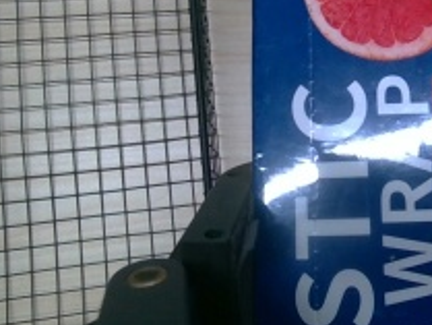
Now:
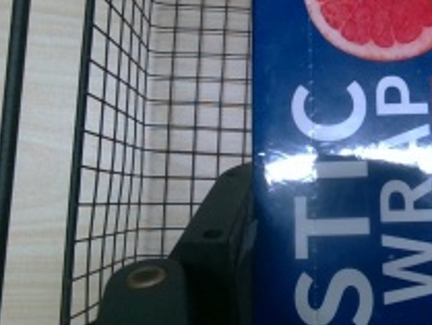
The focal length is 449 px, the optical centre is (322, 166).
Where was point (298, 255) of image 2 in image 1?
moved
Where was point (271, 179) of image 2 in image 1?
moved
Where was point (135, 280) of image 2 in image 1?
on the gripper
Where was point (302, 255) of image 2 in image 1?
moved
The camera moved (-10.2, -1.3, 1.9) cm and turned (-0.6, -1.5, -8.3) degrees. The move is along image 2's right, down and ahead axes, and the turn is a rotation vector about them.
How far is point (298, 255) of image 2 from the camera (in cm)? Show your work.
In image 1: it moved, so can't triangulate
Depth ≈ 7.7 cm
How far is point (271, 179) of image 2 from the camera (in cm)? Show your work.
In image 1: it moved, so can't triangulate
Depth ≈ 8.0 cm
